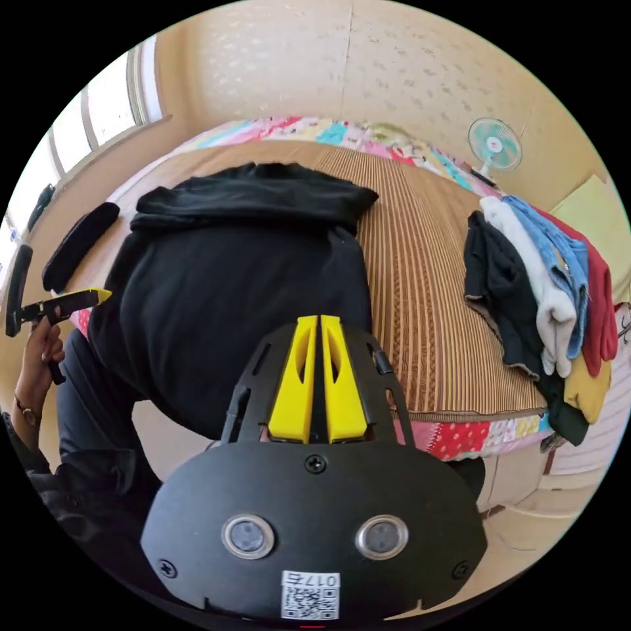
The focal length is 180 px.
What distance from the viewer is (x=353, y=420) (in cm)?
6.2

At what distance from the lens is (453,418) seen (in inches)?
6.95

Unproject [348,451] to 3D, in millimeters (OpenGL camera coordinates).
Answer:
(10, -39, -47)

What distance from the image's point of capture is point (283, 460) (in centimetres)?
4.5

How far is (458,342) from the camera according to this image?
0.228 metres

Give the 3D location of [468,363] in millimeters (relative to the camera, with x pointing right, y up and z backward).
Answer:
(223, -60, -212)

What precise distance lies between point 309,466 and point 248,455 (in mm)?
18

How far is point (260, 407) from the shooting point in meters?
0.066

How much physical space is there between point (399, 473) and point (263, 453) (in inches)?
1.60

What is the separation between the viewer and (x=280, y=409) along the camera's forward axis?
65mm

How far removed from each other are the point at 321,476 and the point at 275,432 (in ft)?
0.078

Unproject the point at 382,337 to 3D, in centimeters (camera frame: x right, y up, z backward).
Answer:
(8.4, -2.0, -22.7)

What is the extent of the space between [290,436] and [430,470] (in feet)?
0.159

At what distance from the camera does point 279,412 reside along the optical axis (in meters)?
0.065

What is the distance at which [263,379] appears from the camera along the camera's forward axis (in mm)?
77

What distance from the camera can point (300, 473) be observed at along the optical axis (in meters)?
0.042
